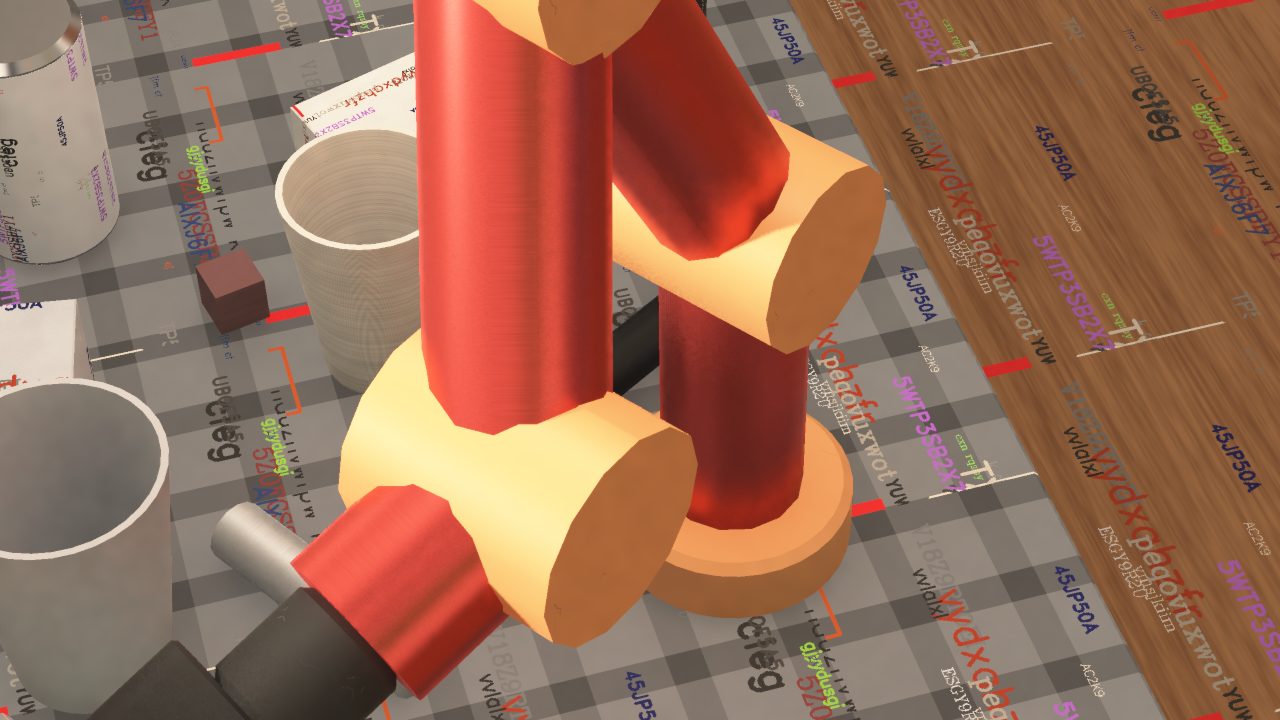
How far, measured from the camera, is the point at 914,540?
116.9 centimetres

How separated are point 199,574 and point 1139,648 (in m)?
0.94

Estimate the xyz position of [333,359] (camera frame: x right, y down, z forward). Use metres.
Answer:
(-0.135, 0.000, 1.222)

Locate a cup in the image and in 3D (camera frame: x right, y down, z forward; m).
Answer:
(70, 500), at (-0.230, 0.057, 1.119)

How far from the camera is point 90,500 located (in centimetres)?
112.0

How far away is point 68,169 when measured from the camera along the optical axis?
1250 mm

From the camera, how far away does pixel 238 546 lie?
114.2cm

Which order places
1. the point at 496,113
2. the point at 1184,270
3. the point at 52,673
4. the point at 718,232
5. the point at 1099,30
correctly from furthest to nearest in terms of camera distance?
1. the point at 1099,30
2. the point at 1184,270
3. the point at 52,673
4. the point at 718,232
5. the point at 496,113

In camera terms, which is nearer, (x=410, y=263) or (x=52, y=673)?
(x=52, y=673)

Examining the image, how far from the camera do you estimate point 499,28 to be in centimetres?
80.0

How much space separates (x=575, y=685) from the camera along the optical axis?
3.672 feet

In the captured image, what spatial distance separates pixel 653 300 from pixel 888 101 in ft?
3.67

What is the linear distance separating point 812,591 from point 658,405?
12.7 cm

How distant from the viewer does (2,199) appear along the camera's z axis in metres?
1.25

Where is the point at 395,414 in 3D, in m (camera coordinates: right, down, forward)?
(-0.075, 0.017, 0.848)

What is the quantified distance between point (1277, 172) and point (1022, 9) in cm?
28.1

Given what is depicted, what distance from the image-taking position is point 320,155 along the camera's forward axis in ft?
3.93

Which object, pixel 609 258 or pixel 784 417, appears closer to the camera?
pixel 609 258
